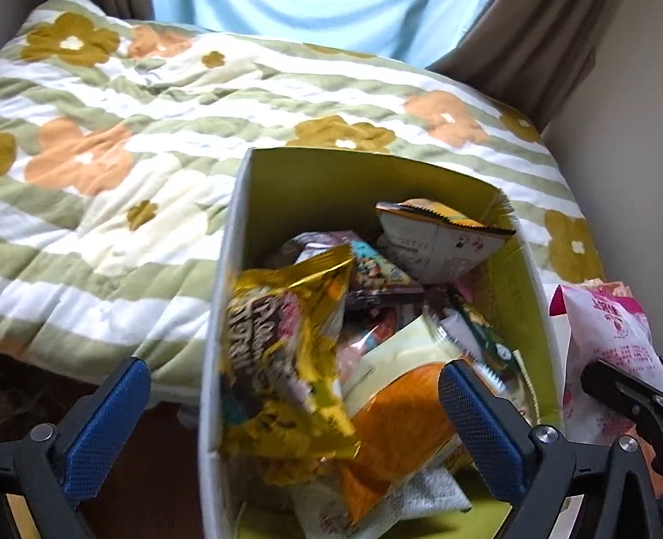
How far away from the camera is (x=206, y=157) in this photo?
0.602m

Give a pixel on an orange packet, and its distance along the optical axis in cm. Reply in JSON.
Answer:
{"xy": [402, 424], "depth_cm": 15.5}

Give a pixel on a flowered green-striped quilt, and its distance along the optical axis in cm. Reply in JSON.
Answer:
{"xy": [86, 157], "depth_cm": 52.5}

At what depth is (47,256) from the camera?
422 mm

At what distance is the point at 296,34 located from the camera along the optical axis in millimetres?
1113

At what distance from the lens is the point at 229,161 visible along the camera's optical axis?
1.982 feet

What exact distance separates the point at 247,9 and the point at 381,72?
0.607 metres

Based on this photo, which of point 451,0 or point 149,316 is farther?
point 451,0

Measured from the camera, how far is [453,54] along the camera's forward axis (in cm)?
105.1

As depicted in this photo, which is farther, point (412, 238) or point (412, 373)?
point (412, 238)

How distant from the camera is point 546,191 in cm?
88.3

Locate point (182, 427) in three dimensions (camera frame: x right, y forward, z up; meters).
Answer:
(-0.405, 0.815, -0.444)

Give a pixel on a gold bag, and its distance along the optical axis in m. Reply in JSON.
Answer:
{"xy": [291, 363], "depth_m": 0.147}

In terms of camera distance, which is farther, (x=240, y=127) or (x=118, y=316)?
(x=240, y=127)

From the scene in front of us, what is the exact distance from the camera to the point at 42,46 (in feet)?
1.577

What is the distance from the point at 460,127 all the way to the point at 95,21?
1.137m

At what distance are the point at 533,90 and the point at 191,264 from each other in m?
1.464

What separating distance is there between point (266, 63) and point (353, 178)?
29.46 inches

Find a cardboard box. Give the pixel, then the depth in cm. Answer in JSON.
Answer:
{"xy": [236, 280], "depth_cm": 19.2}

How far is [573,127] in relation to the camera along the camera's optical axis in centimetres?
104.0

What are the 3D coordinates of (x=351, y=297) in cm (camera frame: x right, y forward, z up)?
(1.4, 24.1, -1.9)

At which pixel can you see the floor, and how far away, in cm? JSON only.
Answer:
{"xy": [146, 498], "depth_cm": 67.5}
